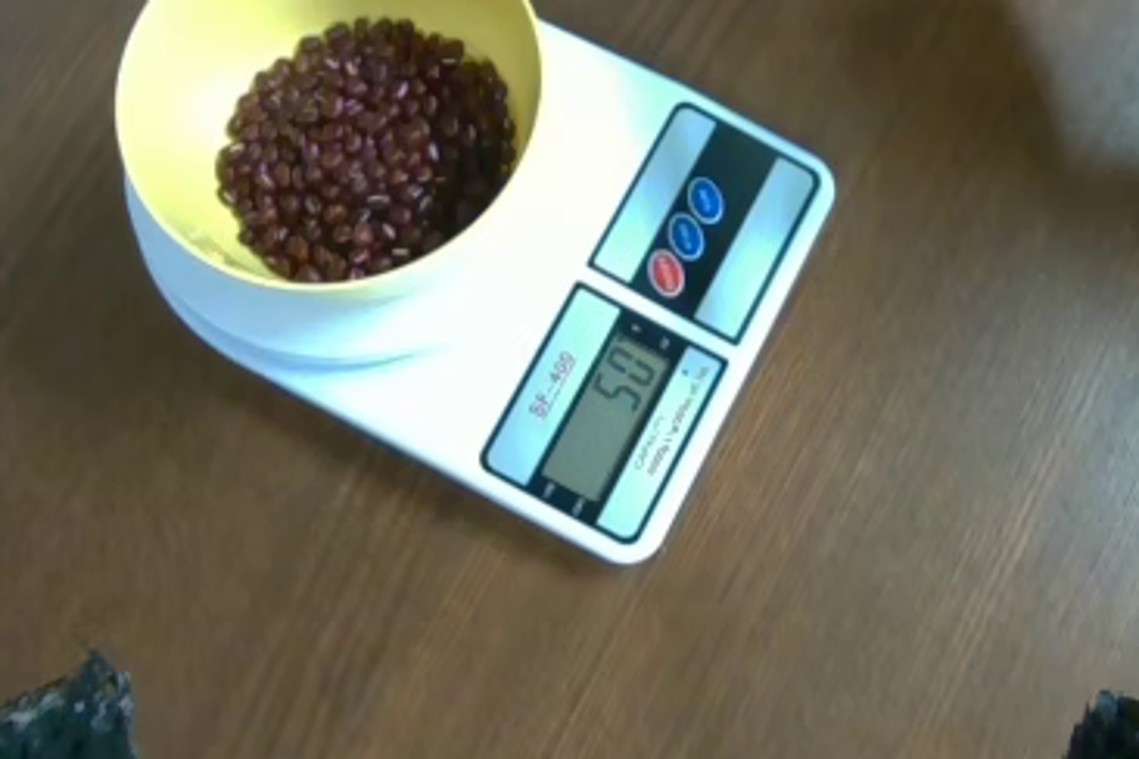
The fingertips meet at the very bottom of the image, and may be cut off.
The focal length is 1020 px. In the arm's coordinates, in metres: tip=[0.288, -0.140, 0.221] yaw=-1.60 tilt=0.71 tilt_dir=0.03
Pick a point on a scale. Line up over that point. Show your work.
Scale: at (561, 405)
Where the gripper would land: (646, 682)
Gap right in the image ≈ -0.026 m
Gap up in the image ≈ 0.084 m
Image right, in the arm's axes = (cos(yaw), sin(yaw)) = (cos(-1.60), sin(-1.60)) = (-0.029, -1.000)
Image up, in the arm's axes = (-sin(yaw), cos(yaw)) = (1.000, -0.029)
Move = gap right · image right + gap up · image up = -0.026 · (-0.029, -1.000) + 0.084 · (1.000, -0.029) = (0.085, 0.024) m
Goal = tip + move = (0.288, -0.140) + (0.085, 0.024) = (0.373, -0.116) m
Length of the move = √(0.085² + 0.024²) = 0.088 m
Lined up before the move (within 0.02 m)? 0.088 ≥ 0.02, so no
